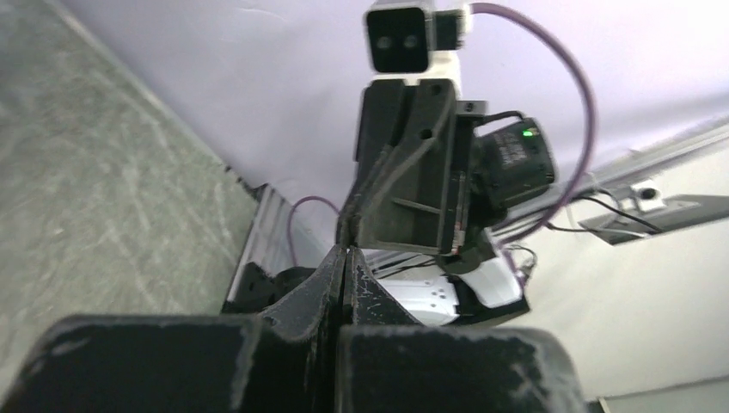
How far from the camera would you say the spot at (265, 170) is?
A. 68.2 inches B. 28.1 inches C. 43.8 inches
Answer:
B.
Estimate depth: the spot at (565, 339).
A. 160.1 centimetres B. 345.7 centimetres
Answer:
A.
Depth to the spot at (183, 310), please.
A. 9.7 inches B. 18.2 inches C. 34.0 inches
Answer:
B.
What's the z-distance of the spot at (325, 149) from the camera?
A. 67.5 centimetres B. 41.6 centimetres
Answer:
A.
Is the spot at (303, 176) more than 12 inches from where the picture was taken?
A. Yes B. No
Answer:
A.
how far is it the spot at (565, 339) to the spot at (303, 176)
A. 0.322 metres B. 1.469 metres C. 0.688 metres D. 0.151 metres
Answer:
B.
